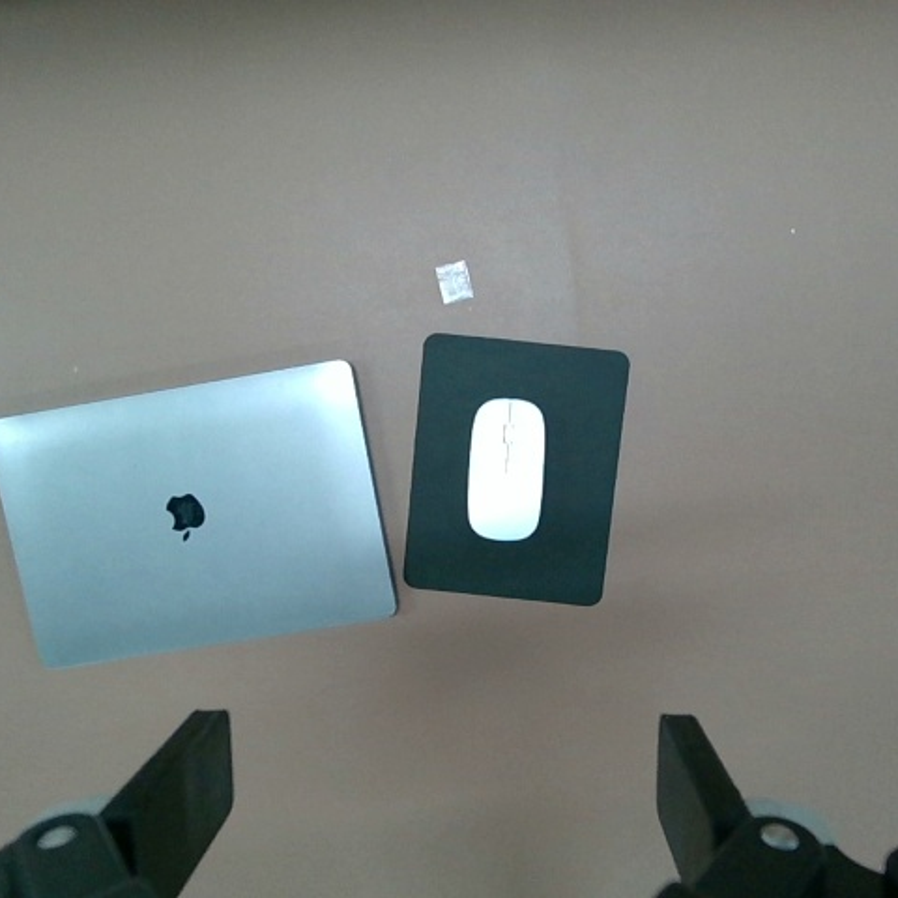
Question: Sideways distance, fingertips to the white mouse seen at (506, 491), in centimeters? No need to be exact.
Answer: Right: 2 cm

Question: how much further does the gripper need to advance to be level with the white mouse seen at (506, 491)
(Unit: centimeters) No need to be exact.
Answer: Roughly 42 cm

